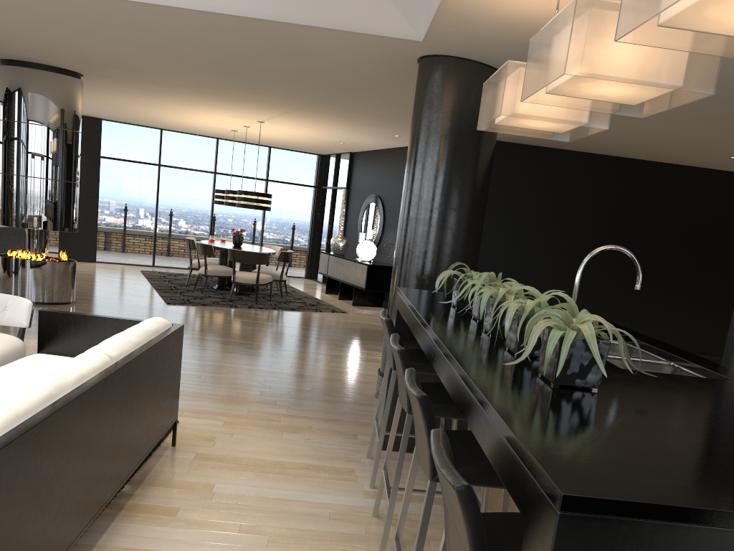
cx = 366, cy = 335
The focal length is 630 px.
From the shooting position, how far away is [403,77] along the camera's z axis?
559 centimetres

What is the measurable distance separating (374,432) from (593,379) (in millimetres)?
2270

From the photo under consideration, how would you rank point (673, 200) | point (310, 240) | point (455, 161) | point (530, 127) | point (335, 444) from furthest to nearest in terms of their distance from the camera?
point (310, 240), point (673, 200), point (455, 161), point (335, 444), point (530, 127)

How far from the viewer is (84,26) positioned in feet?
17.0

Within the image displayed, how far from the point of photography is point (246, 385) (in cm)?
527

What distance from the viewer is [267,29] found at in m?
4.60

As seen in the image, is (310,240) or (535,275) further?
(310,240)

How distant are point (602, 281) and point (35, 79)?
7628 mm

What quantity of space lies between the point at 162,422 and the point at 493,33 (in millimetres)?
3154

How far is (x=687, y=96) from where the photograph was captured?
2390mm

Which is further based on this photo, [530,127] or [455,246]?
[455,246]

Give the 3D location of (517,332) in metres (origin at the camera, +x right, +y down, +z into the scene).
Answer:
(0.52, -0.01, 2.19)

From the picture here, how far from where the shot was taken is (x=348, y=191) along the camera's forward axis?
1263 cm

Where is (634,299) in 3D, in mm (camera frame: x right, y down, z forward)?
(3837, -526, 9093)

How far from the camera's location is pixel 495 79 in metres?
3.26

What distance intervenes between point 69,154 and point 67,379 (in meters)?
6.17

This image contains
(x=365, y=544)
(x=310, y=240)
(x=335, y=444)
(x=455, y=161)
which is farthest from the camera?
(x=310, y=240)

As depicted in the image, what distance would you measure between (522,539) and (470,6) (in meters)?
3.34

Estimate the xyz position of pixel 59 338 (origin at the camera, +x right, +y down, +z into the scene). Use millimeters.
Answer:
(-1762, 12, 3621)

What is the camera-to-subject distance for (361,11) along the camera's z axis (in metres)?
4.39

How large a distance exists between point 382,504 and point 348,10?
332cm

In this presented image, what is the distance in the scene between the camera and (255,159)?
13340 millimetres
